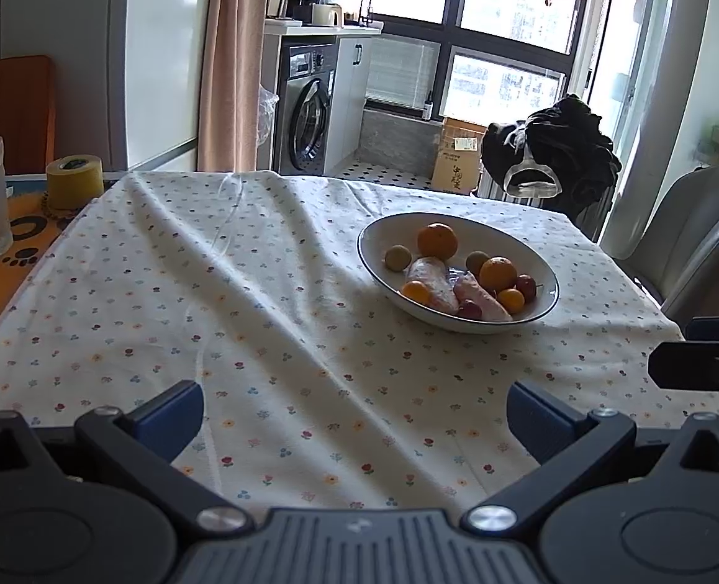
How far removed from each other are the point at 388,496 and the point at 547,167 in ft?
4.123

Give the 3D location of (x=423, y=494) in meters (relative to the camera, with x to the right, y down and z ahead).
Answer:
(0.040, 0.126, 0.267)

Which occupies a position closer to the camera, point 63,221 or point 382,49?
point 63,221

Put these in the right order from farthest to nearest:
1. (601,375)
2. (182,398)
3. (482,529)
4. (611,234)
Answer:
(611,234) → (601,375) → (182,398) → (482,529)

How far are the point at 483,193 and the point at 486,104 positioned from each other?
5.271ft

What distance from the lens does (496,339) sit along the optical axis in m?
0.409

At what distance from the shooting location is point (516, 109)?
2.692 metres

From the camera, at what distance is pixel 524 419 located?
126 mm

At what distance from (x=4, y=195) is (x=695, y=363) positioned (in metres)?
0.588

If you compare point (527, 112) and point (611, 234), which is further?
point (527, 112)

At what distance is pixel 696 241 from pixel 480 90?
80.82 inches

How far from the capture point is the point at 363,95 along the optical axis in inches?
106.80

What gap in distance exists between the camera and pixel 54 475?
0.203 feet

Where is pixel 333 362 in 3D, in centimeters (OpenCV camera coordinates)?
(-2.1, 5.5, 35.8)

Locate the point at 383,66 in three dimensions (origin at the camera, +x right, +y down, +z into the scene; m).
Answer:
(0.159, -1.480, 2.775)

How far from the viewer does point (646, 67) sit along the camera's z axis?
1294 millimetres

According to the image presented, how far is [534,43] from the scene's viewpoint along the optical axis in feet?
7.876

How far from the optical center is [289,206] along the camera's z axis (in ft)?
1.862

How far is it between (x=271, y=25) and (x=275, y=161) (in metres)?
0.564

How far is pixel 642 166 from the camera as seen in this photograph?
4.020ft

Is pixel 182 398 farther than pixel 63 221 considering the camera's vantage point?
No

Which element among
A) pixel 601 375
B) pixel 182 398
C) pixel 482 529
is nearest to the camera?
pixel 482 529

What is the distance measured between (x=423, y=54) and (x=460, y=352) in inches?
110.36
